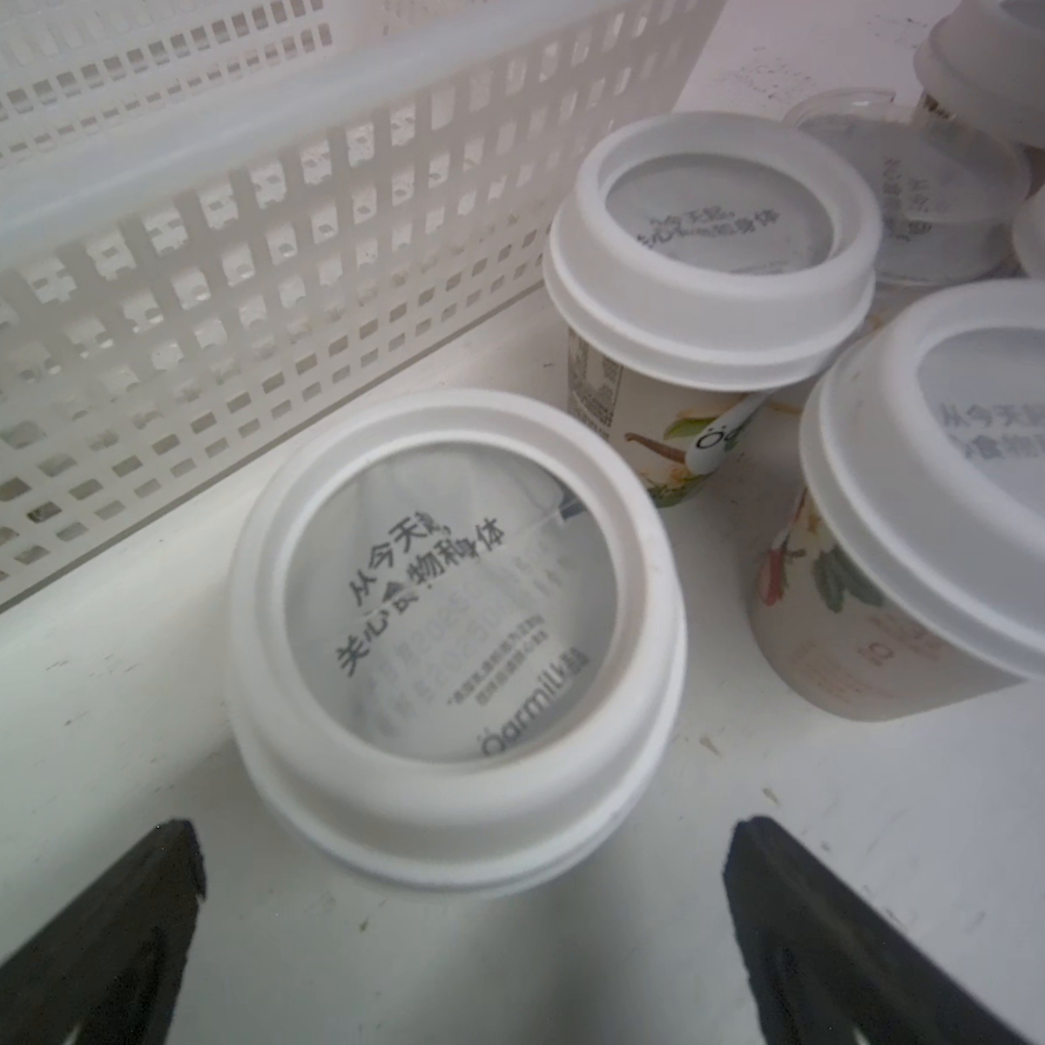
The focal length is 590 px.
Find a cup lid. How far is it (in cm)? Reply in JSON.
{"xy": [717, 226], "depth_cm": 13.8}
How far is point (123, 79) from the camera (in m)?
0.259
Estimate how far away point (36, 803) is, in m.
0.142
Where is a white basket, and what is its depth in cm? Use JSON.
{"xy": [171, 295], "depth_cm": 12.0}
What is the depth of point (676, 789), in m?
0.137
